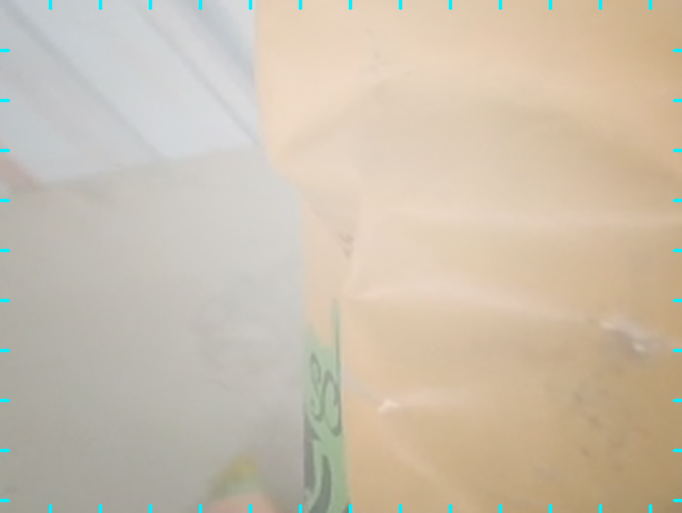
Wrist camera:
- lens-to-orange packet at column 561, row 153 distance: 70mm.
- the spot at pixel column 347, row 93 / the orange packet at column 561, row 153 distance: 22mm.
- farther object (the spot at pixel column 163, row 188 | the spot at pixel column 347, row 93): The spot at pixel column 163, row 188.
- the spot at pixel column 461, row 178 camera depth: 74mm.
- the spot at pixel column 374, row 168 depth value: 81mm.
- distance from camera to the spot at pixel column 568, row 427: 69mm.
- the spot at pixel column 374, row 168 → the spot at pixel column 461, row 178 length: 9mm.
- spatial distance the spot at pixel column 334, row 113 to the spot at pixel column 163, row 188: 732mm.
